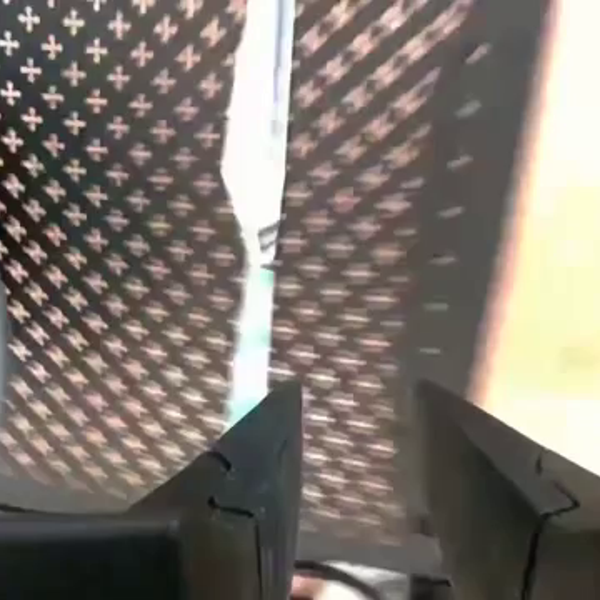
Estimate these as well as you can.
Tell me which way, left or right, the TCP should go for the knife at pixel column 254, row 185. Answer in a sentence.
Relative to the end effector, the knife at pixel column 254, row 185 falls on the left.

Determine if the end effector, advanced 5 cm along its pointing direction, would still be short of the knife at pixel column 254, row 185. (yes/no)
yes

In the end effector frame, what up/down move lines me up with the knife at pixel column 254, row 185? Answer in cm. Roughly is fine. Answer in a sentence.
The end-effector-frame vertical offset from the gripper line to the knife at pixel column 254, row 185 comes out to 3 cm up.

